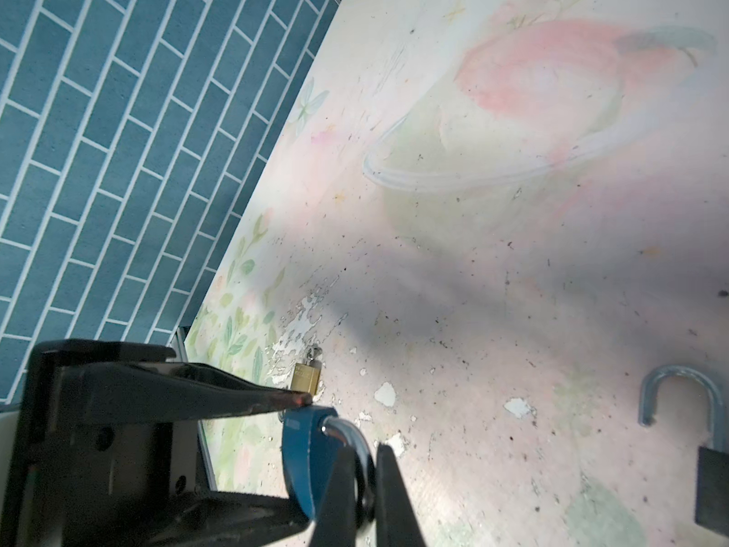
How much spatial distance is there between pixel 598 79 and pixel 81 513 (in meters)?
0.343

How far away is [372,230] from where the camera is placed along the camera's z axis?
323mm

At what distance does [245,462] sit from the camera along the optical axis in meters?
0.354

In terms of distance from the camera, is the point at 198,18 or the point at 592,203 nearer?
the point at 592,203

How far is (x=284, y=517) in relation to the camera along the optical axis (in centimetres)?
11.2

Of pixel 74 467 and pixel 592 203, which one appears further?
pixel 592 203

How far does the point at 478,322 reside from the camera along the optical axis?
21.5cm

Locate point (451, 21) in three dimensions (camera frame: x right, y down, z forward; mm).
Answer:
(93, -251, 341)

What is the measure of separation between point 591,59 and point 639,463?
0.238 m

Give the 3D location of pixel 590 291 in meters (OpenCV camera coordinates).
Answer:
(0.129, 0.010, 0.176)

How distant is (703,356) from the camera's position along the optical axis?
139mm

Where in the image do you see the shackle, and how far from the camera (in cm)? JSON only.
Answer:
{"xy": [345, 429], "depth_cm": 10.1}

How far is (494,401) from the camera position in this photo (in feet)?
0.631

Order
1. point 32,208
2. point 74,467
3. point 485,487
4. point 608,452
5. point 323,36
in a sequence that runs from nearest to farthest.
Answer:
point 74,467 < point 608,452 < point 485,487 < point 32,208 < point 323,36

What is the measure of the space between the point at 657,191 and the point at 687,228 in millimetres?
24

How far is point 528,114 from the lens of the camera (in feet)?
0.789

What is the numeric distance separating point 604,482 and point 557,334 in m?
0.070

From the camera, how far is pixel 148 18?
0.492 m
